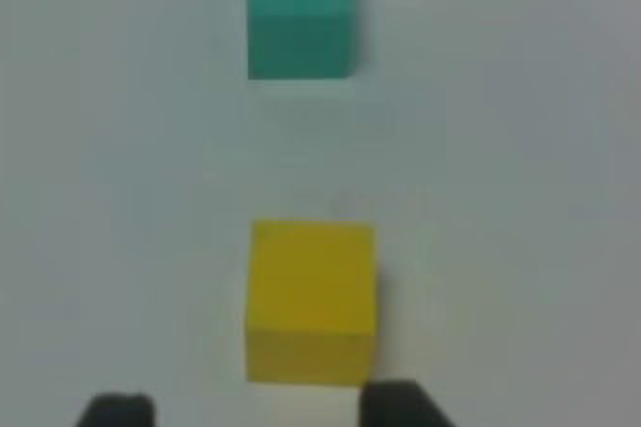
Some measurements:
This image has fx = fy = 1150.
Input: Which of the yellow cube at (x=311, y=302) or the teal cube at (x=298, y=8) sits with a smaller gap to the image's lower border?
Output: the yellow cube
Input: If detections are sorted by top-left-origin y in ascending order, which comes first, the teal cube at (x=298, y=8) or the yellow cube at (x=311, y=302)?
Output: the teal cube
